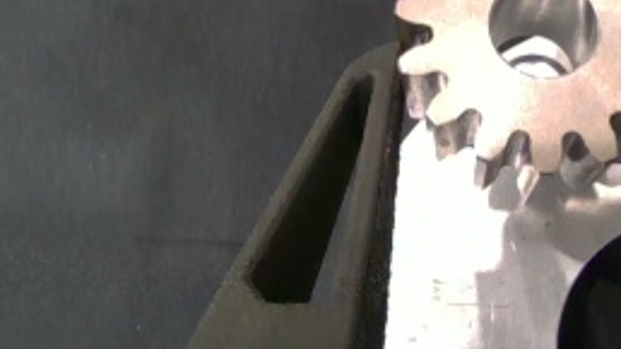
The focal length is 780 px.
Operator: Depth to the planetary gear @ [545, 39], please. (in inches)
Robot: 4.6
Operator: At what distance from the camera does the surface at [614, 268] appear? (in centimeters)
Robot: 15.1
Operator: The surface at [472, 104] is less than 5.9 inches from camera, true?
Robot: Yes.
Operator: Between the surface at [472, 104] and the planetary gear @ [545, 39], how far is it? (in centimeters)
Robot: 2.8
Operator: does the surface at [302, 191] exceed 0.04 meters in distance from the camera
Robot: Yes.
